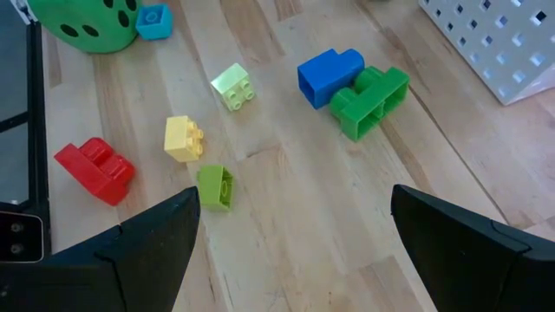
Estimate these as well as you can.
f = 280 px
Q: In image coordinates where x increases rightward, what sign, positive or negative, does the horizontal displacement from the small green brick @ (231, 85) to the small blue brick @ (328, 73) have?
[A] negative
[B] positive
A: [B] positive
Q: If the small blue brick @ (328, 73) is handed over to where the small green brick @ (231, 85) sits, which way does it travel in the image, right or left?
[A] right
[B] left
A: [B] left
